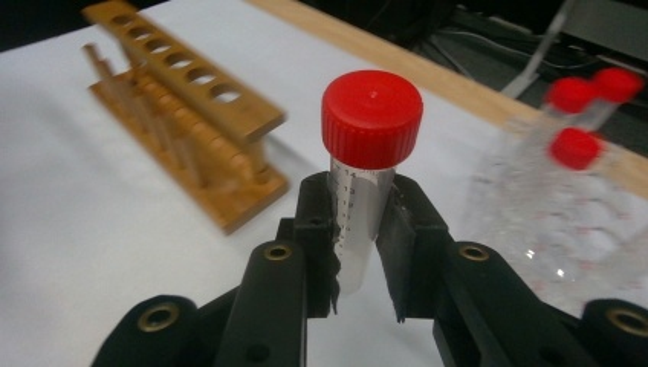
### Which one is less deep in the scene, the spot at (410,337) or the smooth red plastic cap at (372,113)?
The smooth red plastic cap at (372,113).

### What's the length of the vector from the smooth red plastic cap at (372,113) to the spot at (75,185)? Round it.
Approximately 13 inches.

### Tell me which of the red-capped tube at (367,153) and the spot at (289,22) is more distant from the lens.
The spot at (289,22).

